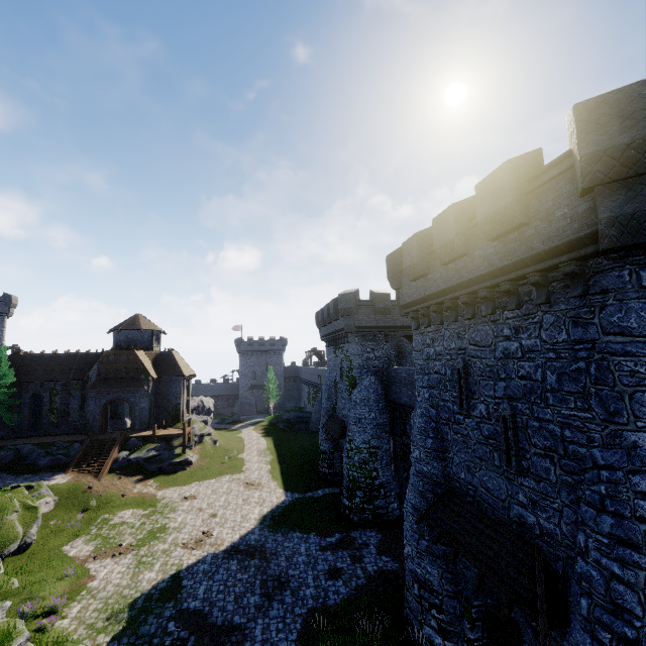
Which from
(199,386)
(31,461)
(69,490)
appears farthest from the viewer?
(199,386)

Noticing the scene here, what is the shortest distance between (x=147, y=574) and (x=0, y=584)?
6.75 metres

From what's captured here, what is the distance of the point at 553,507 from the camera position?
856 cm

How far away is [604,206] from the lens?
6715mm

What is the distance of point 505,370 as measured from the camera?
33.4ft

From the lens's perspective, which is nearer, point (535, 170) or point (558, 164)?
point (558, 164)

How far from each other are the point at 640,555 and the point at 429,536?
854cm

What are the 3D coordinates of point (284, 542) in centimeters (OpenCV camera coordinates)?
(-252, 1422, 2092)

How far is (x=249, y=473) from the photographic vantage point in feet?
108

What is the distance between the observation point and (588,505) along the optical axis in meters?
7.48

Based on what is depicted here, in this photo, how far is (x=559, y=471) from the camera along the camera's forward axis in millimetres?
8391

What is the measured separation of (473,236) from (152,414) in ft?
132

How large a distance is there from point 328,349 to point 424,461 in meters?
20.8

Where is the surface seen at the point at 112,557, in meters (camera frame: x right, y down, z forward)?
(-12.52, 13.96, 19.22)

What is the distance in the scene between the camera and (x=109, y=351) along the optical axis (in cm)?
3638

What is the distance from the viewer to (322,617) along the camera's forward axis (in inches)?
585

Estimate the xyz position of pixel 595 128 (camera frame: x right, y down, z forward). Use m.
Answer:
(5.59, -3.99, 6.64)

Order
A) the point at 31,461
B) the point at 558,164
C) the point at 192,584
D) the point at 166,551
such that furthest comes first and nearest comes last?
the point at 31,461
the point at 166,551
the point at 192,584
the point at 558,164

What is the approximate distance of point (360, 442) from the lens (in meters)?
24.3

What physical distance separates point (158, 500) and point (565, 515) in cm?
2935

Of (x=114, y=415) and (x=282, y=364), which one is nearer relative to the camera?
(x=114, y=415)

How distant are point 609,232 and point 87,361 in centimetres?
4787

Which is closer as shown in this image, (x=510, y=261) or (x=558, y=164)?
(x=558, y=164)
